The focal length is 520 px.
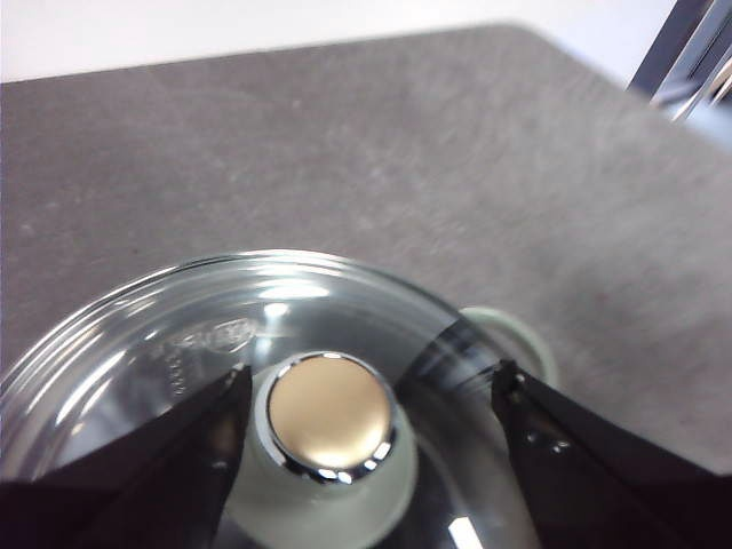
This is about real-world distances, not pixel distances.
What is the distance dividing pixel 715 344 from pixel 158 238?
20.61 inches

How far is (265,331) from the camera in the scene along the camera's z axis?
0.273 meters

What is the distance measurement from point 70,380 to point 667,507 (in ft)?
0.757

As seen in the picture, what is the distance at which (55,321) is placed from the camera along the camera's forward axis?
0.382m

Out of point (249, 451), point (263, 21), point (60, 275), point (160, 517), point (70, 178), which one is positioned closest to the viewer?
point (160, 517)

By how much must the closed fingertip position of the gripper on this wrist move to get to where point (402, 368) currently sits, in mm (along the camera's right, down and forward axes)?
(15, 24, 150)

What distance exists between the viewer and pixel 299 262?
28.7cm

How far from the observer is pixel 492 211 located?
0.570 metres

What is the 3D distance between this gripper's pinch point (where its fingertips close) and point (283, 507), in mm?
65

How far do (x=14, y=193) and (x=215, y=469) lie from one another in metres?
0.465

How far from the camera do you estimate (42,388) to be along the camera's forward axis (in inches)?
8.57

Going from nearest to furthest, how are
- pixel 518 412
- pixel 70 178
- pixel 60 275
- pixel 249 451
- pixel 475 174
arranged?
pixel 518 412, pixel 249 451, pixel 60 275, pixel 70 178, pixel 475 174

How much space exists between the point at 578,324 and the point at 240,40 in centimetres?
54.4

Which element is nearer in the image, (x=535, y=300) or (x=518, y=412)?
(x=518, y=412)

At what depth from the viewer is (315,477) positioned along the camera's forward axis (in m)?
0.154

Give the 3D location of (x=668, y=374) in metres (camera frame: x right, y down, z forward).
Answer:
(0.259, 0.088, 0.461)

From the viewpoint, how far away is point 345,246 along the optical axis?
49.0 cm

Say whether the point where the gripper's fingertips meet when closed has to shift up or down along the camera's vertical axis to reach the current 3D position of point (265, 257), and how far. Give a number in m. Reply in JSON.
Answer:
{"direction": "up", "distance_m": 0.036}

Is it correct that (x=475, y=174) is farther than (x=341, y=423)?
Yes

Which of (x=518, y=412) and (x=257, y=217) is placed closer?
(x=518, y=412)

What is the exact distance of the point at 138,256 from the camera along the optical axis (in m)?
0.434

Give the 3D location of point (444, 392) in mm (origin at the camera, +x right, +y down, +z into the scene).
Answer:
(37, 63, 276)

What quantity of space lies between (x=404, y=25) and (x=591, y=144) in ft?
1.189

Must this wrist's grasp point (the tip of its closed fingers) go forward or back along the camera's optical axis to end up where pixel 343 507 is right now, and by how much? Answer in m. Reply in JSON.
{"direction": "forward", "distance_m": 0.038}

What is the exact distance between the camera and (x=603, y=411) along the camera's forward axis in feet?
1.383

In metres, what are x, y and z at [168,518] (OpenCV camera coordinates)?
(-0.034, 0.041, 0.087)
